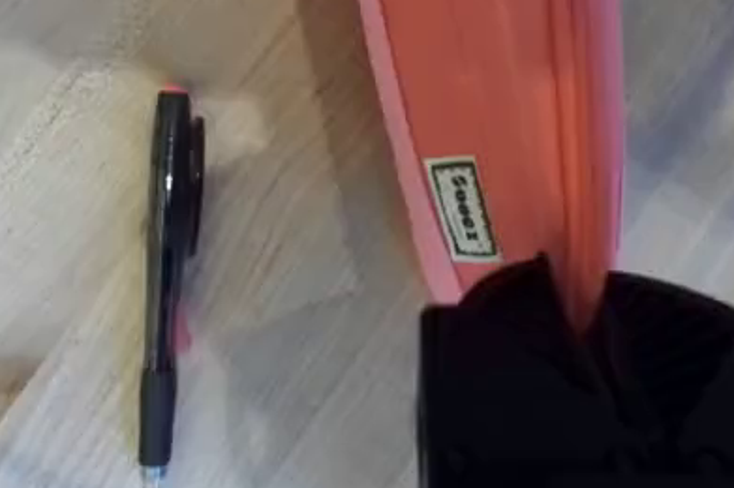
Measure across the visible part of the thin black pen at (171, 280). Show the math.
True size ≈ 13.5 cm
Edge pixels: (162, 478), (181, 90)
Size in the image = √((181 − 162)² + (478 − 90)²) = 388 px
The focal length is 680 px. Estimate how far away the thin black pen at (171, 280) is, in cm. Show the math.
Distance from the camera = focal length × true size ÷ size in the image = 680 × 13.5 ÷ 388 = 23.7 cm
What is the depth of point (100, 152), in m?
0.225
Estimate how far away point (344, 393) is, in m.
0.262
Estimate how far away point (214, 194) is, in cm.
23.7
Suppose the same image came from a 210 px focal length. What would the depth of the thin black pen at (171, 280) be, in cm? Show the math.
Distance from the camera = focal length × true size ÷ size in the image = 210 × 13.5 ÷ 388 = 7.3 cm
